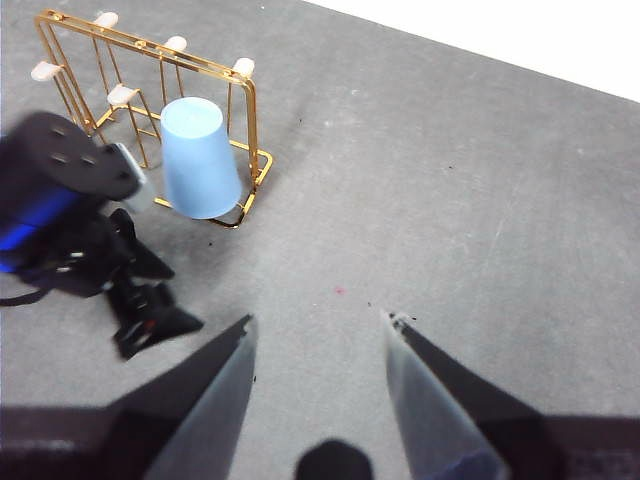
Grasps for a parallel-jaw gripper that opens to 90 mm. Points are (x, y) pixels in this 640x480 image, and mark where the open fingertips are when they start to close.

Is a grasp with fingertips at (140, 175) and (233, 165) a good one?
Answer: No

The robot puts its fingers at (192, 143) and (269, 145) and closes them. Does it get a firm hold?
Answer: No

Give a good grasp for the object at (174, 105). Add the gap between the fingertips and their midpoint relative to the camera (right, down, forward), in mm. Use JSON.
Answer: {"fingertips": [[150, 151], [240, 143]], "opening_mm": 83, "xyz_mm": [-127, -88, 438]}

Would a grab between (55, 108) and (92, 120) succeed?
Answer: No

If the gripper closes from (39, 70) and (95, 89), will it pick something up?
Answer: No

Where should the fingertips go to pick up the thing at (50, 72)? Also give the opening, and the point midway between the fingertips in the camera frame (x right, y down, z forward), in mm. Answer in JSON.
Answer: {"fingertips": [[38, 88], [75, 98]], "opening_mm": 40, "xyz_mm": [-274, -146, 457]}

